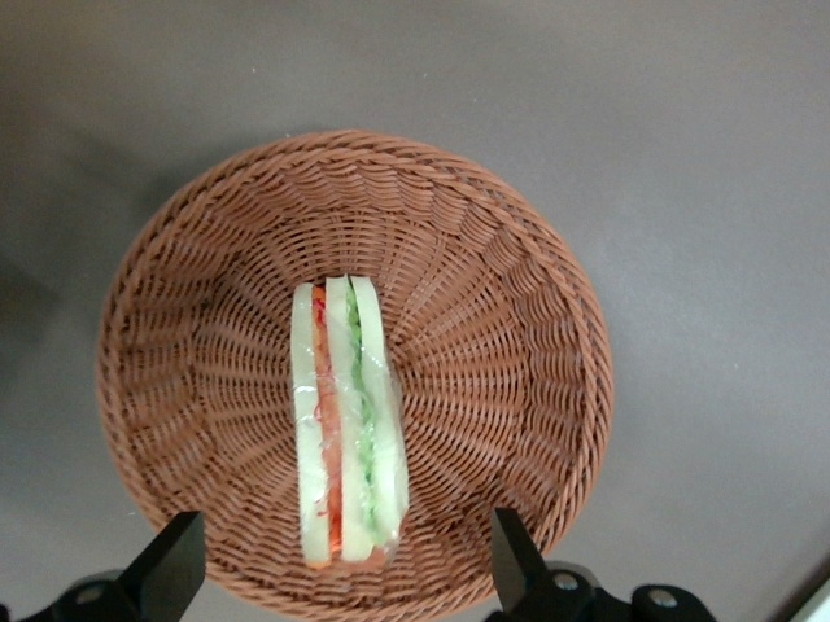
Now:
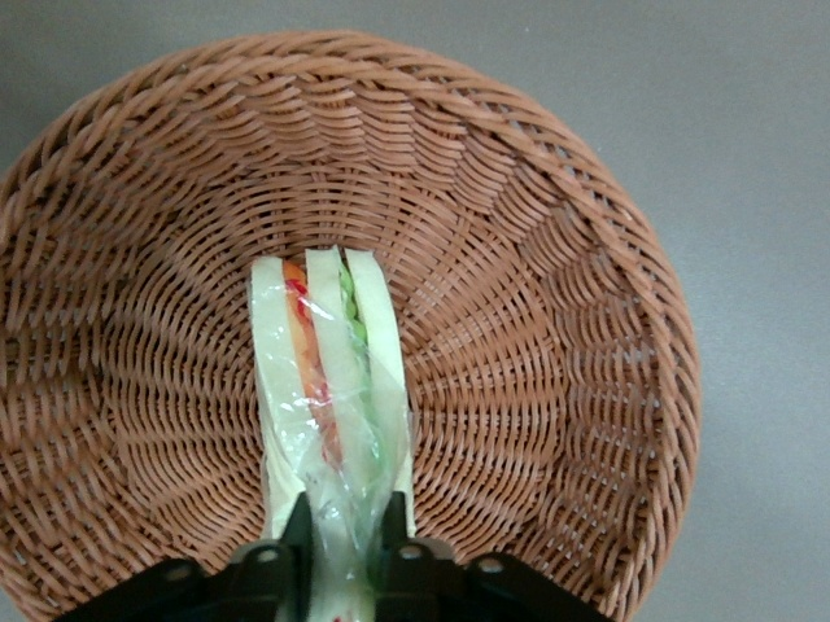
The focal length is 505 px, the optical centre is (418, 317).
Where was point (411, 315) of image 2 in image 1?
[409, 311]
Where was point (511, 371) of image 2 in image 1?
[485, 345]
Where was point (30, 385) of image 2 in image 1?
[151, 381]
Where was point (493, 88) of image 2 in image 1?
[448, 158]
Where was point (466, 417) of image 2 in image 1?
[455, 381]
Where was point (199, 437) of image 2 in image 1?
[266, 411]
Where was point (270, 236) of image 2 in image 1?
[306, 264]
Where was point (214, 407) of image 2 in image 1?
[276, 388]
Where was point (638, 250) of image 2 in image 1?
[555, 255]
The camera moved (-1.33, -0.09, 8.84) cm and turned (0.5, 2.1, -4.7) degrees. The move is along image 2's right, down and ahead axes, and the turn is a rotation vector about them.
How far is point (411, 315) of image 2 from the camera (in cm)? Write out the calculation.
In image 1: (409, 311)
Lens distortion: small
Without the rotation = (409, 311) rotated by (-0.5, -2.1, 4.7) degrees = (391, 314)
Disparity in x = 391 - 411 = -20 px
Pixels from centre = 391 - 418 = -27 px
Depth = (focal length · move right - pixels from centre · move ahead) / disparity = (505 · (-1.33) - (-27) · 8.84) / (-20) = (-671.65 - (-238.68)) / (-20) = -432.97 / (-20) = 21.6 cm
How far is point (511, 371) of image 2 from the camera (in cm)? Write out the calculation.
In image 1: (485, 345)
Lens distortion: small
Without the rotation = (485, 345) rotated by (-0.5, -2.1, 4.7) degrees = (464, 354)
Disparity in x = 464 - 511 = -47 px
Pixels from centre = 464 - 418 = 46 px
Depth = (focal length · move right - pixels from centre · move ahead) / disparity = (505 · (-1.33) - 46 · 8.84) / (-47) = (-671.65 - 406.64) / (-47) = -1078.29 / (-47) = 22.9 cm
